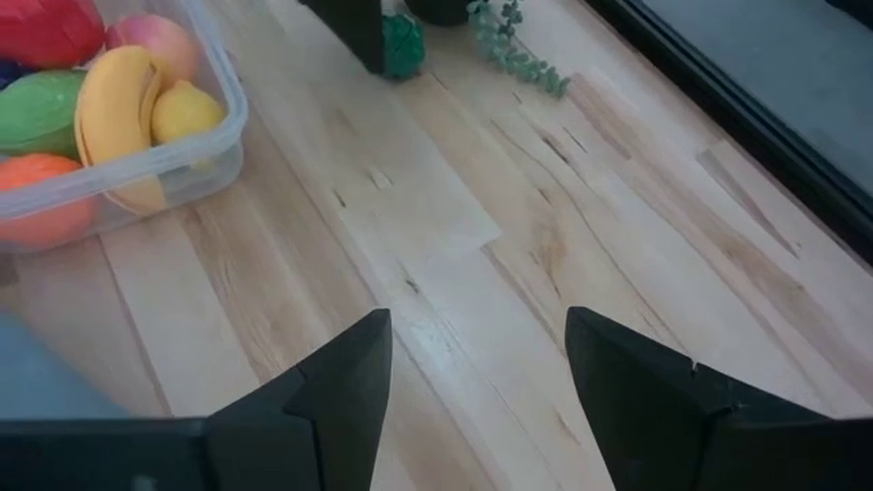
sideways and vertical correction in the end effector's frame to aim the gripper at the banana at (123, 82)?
left 18.6 centimetres; up 5.7 centimetres
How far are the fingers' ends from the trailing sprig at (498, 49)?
31.5 centimetres
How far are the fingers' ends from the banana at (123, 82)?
25.4 centimetres
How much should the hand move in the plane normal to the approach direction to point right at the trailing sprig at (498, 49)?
right 3.9 centimetres; up 8.1 centimetres
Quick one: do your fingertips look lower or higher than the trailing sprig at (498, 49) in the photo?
lower
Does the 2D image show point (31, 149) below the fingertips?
no
